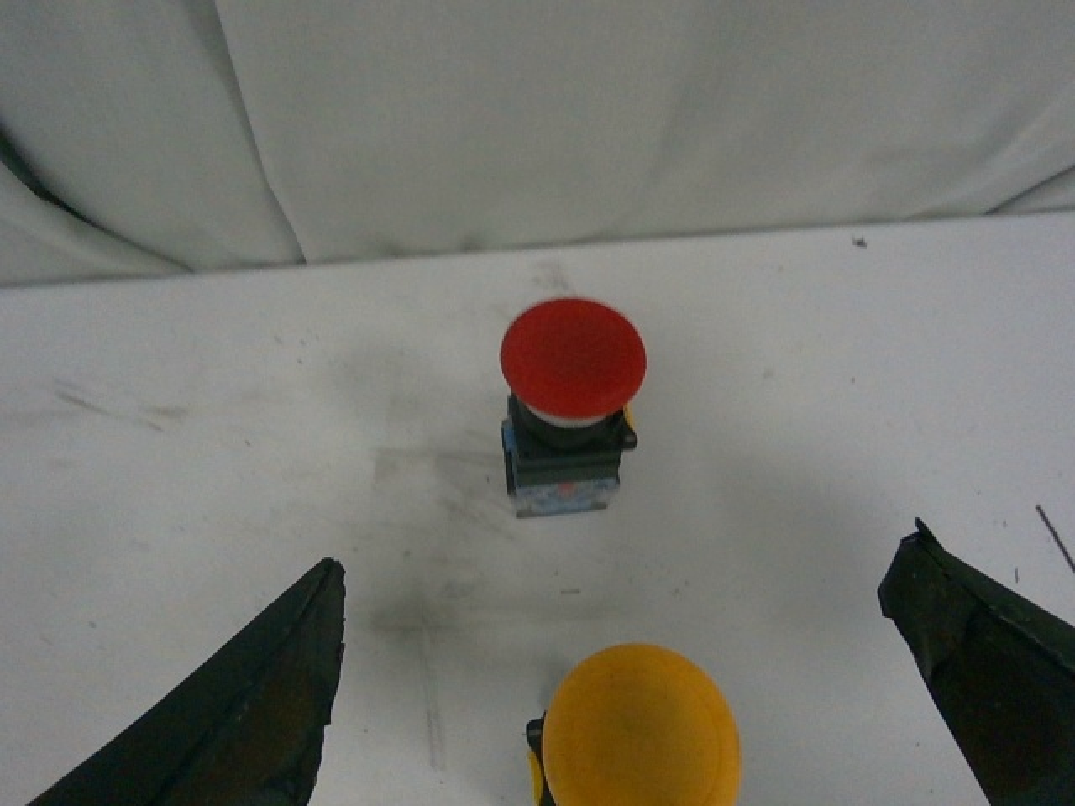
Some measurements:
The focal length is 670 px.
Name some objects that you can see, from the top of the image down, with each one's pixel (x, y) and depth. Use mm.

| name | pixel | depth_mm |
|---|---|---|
| gray fabric curtain | [143, 136] | 202 |
| red push button | [570, 358] | 173 |
| orange push button | [630, 724] | 126 |

